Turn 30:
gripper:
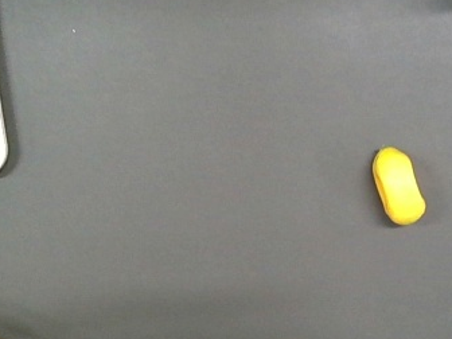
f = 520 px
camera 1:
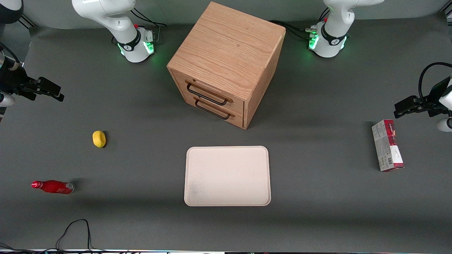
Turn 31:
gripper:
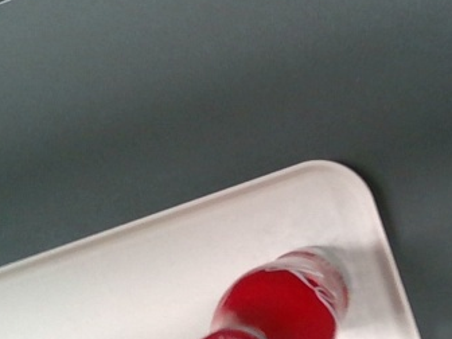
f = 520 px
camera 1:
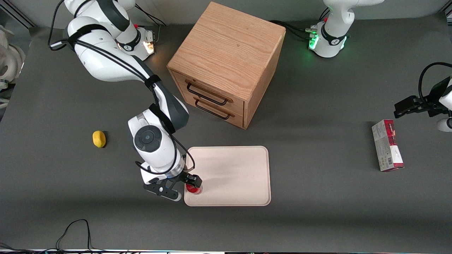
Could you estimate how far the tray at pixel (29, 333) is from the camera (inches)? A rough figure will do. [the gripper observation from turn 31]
14
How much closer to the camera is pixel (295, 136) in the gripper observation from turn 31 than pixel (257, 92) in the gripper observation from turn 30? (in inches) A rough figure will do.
10
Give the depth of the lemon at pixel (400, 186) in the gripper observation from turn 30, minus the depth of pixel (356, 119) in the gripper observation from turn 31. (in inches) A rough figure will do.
8
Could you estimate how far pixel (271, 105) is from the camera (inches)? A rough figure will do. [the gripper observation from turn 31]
13
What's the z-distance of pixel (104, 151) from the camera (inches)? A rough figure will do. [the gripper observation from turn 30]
24
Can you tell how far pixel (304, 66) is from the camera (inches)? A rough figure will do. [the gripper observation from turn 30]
22
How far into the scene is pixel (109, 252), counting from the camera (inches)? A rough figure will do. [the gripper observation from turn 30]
24
